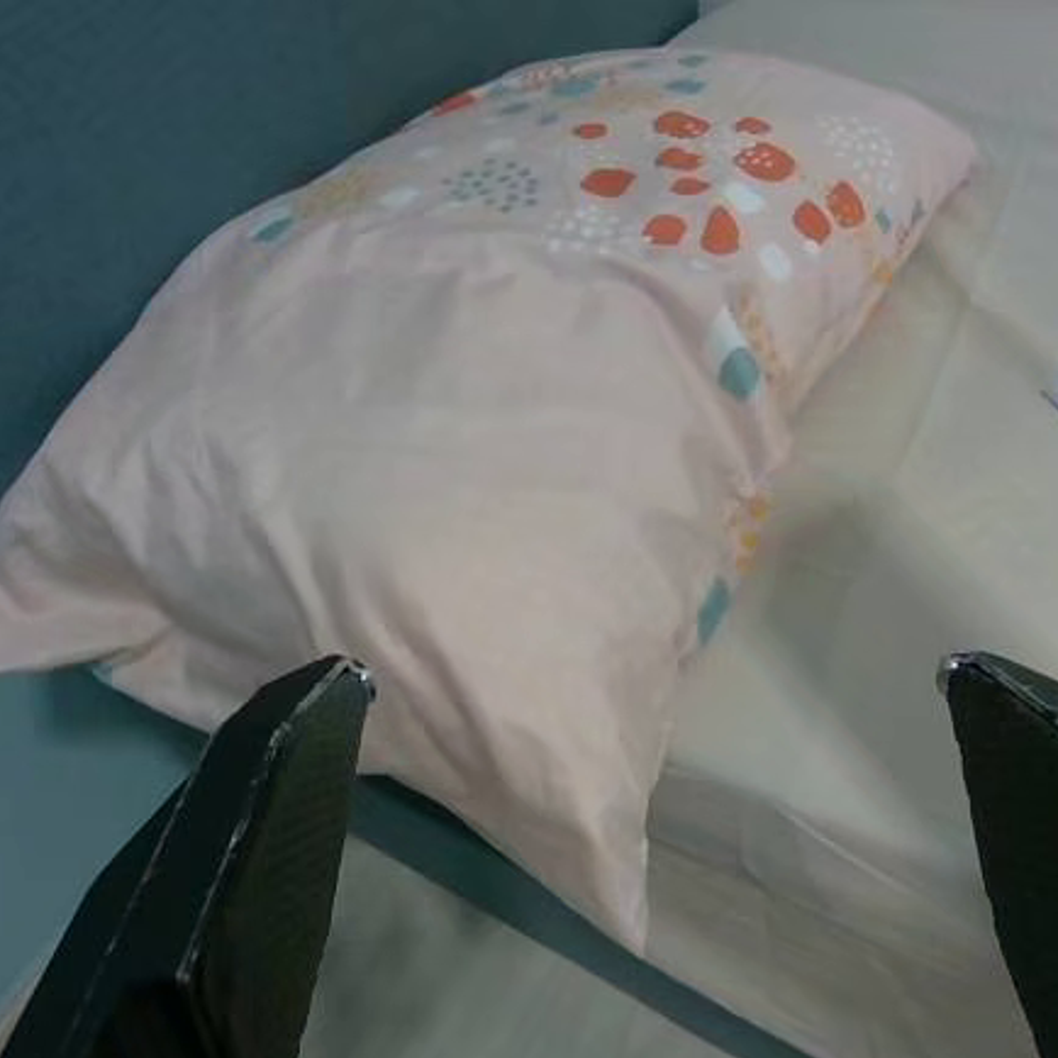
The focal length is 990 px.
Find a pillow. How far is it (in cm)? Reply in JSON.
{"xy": [461, 415], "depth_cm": 46.1}
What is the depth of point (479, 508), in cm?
43.5
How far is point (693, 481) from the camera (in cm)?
48.1
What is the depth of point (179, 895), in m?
0.071
